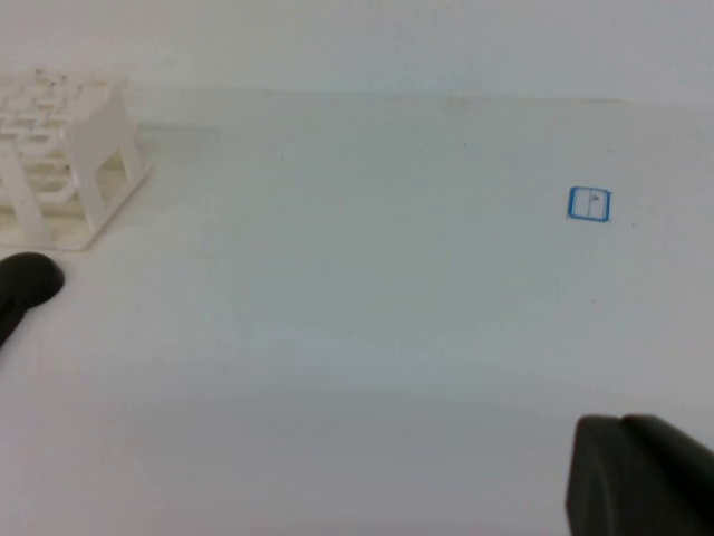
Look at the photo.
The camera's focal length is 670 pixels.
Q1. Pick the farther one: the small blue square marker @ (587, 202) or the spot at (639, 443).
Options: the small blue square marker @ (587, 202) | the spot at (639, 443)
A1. the small blue square marker @ (587, 202)

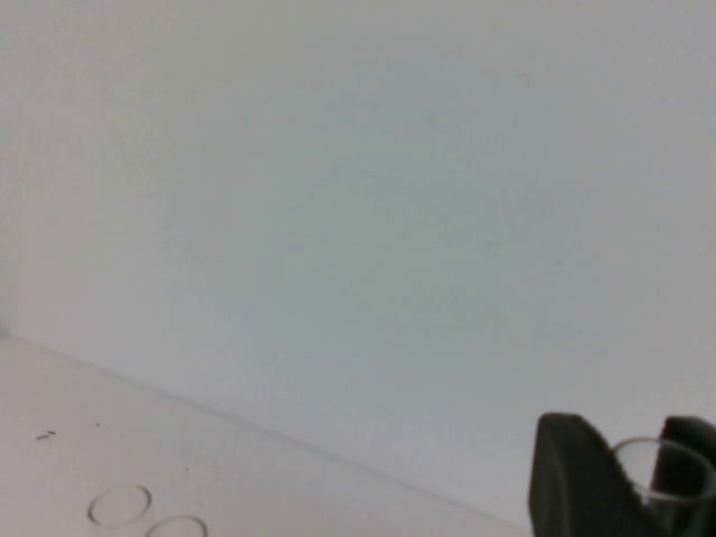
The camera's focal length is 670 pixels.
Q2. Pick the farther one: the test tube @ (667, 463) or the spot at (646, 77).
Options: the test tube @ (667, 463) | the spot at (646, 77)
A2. the spot at (646, 77)

